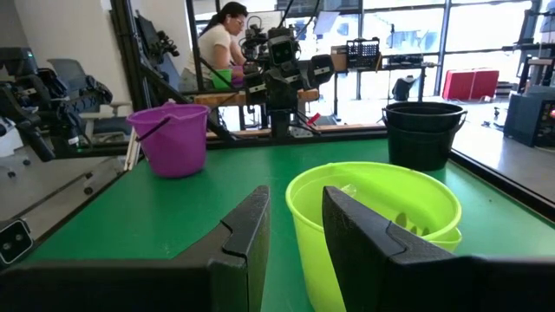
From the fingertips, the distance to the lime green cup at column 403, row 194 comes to 0.231 metres.
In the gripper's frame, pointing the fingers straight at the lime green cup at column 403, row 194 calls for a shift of 0.126 metres to the right and 0.090 metres down.
